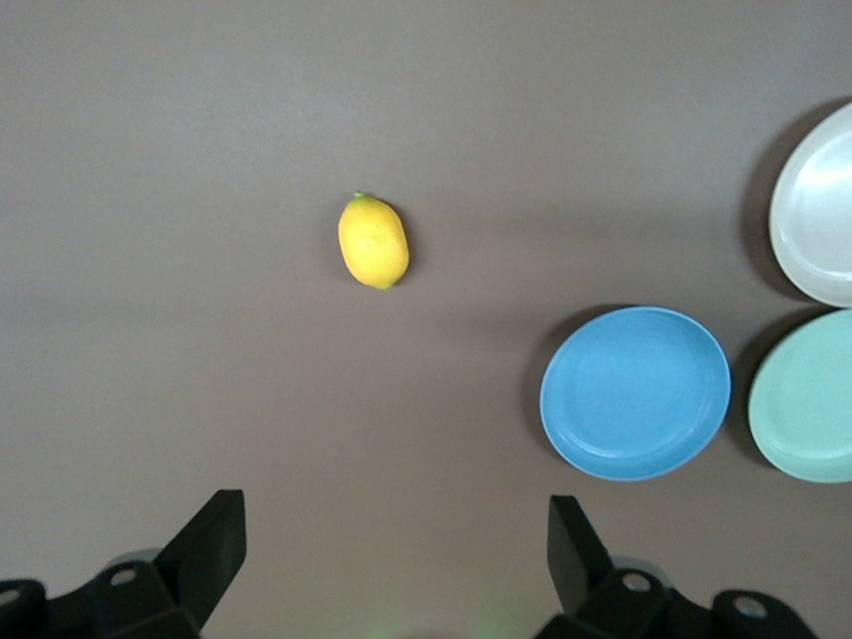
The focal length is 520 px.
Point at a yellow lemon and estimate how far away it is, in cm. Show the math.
Location: (373, 241)
Edges: (359, 192), (386, 288)
Apparent span = √((386 - 359)² + (288 - 192)²) = 100 px
Physical span ≈ 9.4 cm
Distance = focal length · physical span / apparent span = 520 · 9.4 / 100 = 48.9 cm
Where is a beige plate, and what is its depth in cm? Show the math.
Location: (819, 226)
Edges: (810, 132), (810, 296)
Apparent span = 296 - 132 = 164 px
Physical span ≈ 15.7 cm
Distance = focal length · physical span / apparent span = 520 · 15.7 / 164 = 49.8 cm
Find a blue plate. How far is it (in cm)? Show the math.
Location: (635, 393)
Edges: (547, 437), (721, 350)
Apparent span = √((721 - 547)² + (437 - 350)²) = 195 px
Physical span ≈ 20.0 cm
Distance = focal length · physical span / apparent span = 520 · 20.0 / 195 = 53.3 cm
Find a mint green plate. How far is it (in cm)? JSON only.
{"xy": [812, 400], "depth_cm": 55.2}
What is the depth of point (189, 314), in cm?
55.6
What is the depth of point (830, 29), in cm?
46.0
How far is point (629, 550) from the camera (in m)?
0.62
